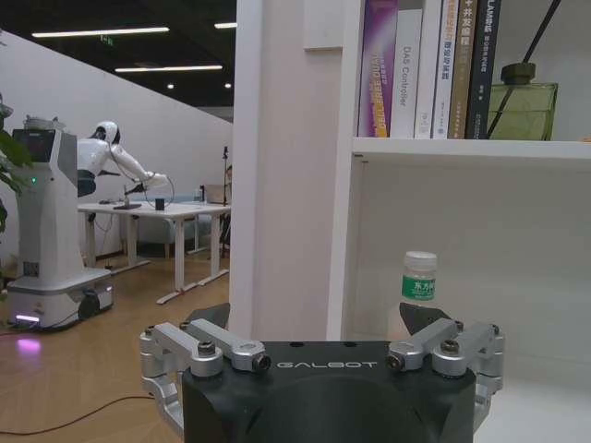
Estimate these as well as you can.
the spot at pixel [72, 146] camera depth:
92.9 inches
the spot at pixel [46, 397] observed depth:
65.9 inches
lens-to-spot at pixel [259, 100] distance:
28.1 inches
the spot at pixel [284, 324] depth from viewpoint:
30.1 inches
